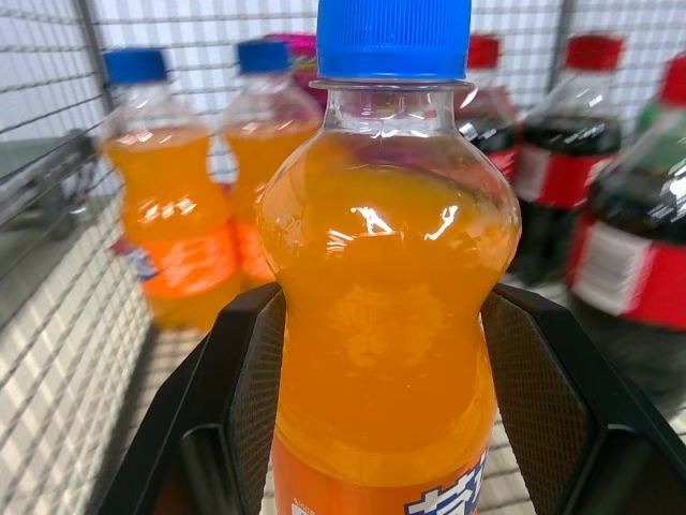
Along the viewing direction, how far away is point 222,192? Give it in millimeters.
~254 millimeters
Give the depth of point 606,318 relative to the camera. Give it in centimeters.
~17.7 centimeters
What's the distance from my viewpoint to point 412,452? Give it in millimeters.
~100 millimeters
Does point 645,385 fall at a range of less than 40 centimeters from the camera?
yes
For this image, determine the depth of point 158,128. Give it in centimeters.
~22.9 centimeters
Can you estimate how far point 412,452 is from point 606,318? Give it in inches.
~4.9 inches
